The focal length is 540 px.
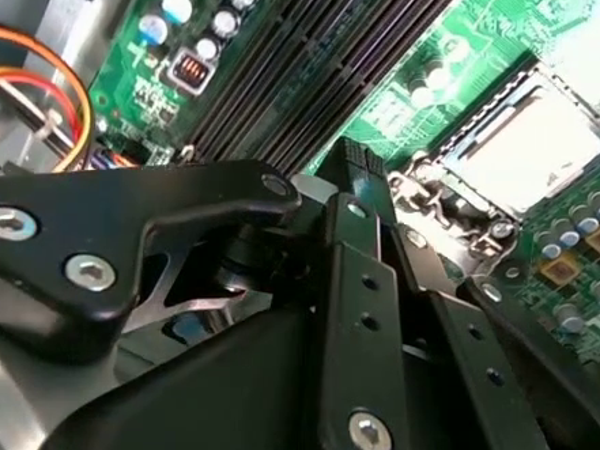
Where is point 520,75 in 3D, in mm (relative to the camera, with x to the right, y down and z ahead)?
(63, -43, 152)

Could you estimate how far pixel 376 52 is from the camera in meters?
0.15

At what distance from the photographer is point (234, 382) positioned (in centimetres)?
7.1

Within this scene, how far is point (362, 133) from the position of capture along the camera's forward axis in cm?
17.1

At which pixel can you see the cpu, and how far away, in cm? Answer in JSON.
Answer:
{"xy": [534, 146], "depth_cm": 16.0}

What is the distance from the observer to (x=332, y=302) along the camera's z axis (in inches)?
3.34

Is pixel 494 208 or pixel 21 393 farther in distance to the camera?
pixel 494 208

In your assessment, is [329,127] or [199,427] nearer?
[199,427]

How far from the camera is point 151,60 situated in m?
0.16

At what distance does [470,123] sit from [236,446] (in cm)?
12.9

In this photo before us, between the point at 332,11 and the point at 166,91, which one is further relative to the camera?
the point at 166,91

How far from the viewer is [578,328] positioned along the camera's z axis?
0.20m

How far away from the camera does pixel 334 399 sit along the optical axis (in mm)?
67

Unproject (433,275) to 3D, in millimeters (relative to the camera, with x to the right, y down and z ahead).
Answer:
(30, 11, 118)

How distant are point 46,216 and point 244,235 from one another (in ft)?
0.14

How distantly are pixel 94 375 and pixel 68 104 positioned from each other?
104 millimetres

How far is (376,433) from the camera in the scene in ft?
0.21

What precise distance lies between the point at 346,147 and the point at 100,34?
85mm

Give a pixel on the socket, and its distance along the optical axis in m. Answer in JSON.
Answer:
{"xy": [455, 203], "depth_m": 0.181}
